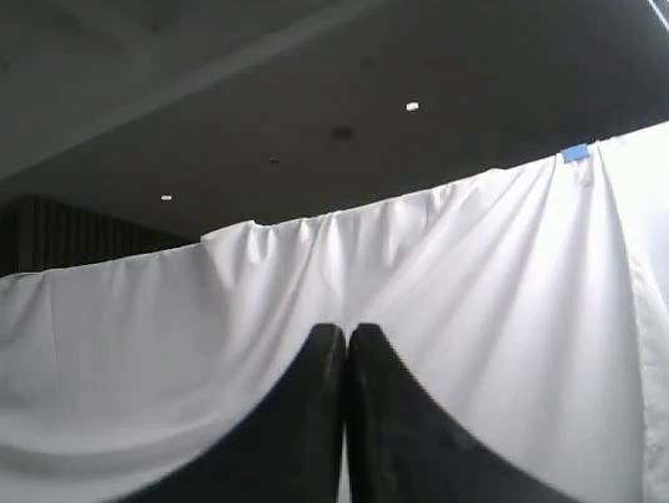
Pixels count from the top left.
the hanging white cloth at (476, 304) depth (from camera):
4 ft
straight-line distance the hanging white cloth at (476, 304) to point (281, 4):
7 ft
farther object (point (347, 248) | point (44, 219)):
point (44, 219)
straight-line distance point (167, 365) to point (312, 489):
5 ft
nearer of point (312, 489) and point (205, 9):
point (312, 489)
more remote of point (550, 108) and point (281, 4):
point (550, 108)
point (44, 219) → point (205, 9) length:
7 ft
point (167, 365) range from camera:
5 ft
